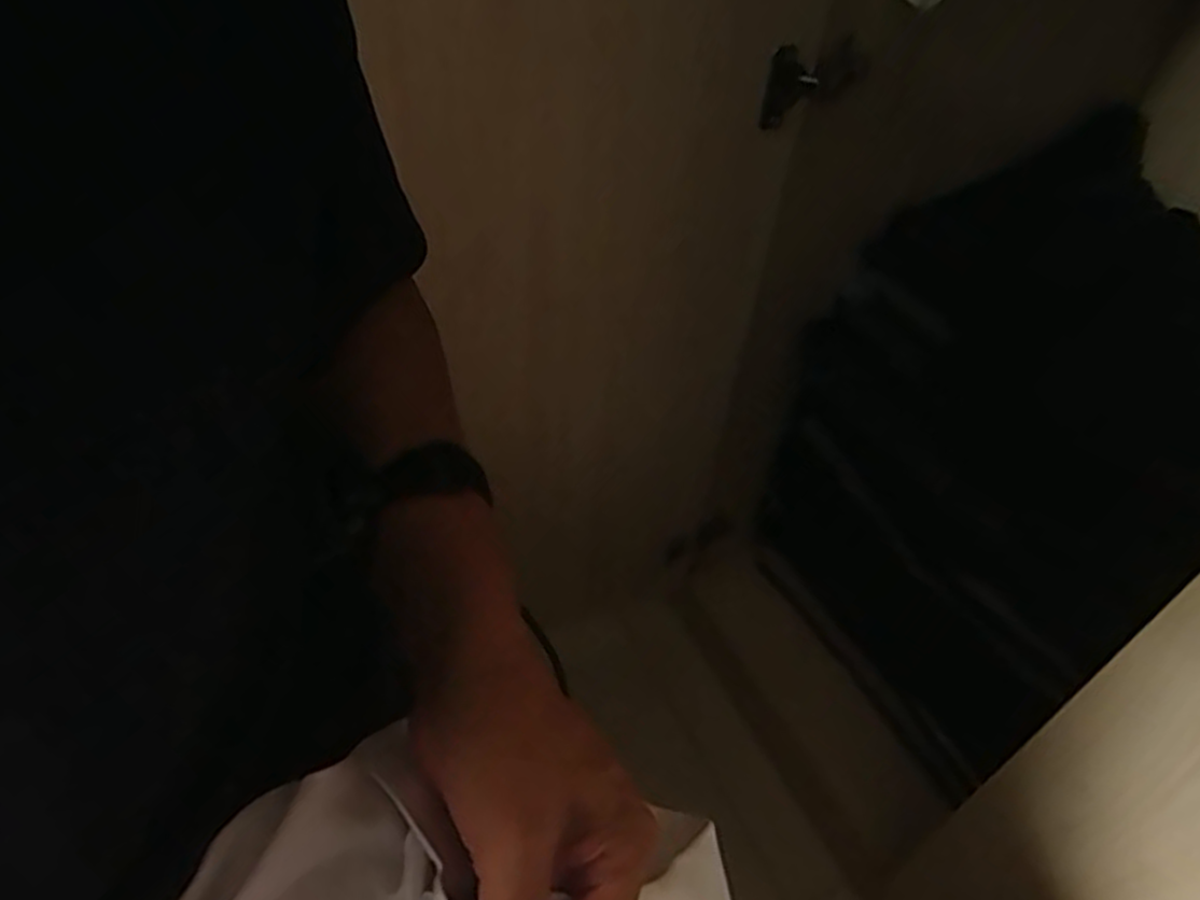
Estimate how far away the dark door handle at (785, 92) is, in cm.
61.8
